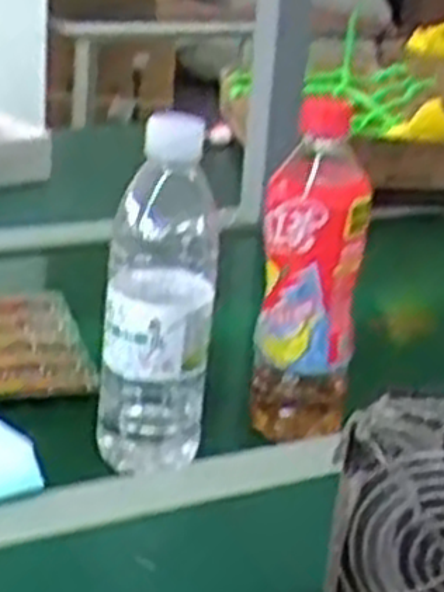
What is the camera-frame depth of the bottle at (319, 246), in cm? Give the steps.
Opposite edges: (326, 95), (299, 439)
Actual size across the line of sight ≈ 22.0 cm
Apparent size = sqrt((326 - 299)^2 + (439 - 95)^2) = 345 px
Focal length ≈ 1100 px
Depth = focal length * actual size / apparent size = 1100 * 22.0 / 345 = 70.1 cm
